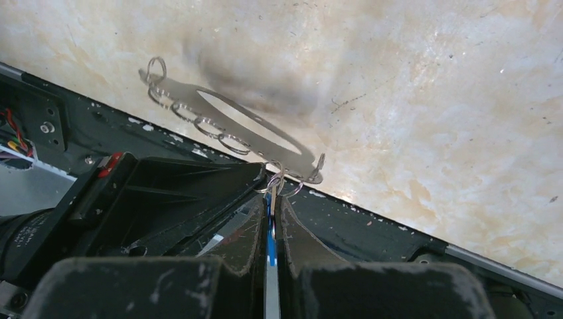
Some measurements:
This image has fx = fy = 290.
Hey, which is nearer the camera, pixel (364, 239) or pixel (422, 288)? Pixel (422, 288).
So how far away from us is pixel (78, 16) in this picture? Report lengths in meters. 0.253 metres.
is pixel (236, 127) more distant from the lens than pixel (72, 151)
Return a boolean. False
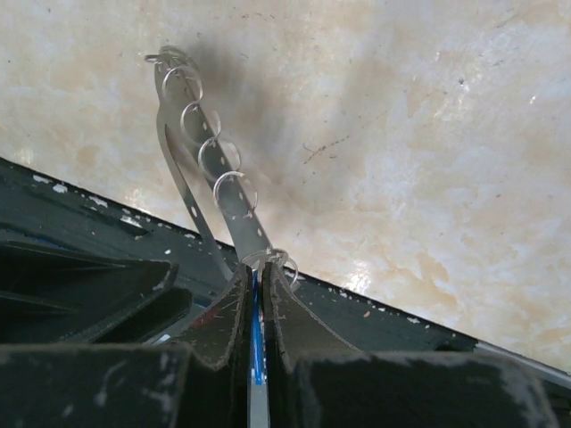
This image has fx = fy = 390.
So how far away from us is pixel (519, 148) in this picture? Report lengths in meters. 0.214 metres.
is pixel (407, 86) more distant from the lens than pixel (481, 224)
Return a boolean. False
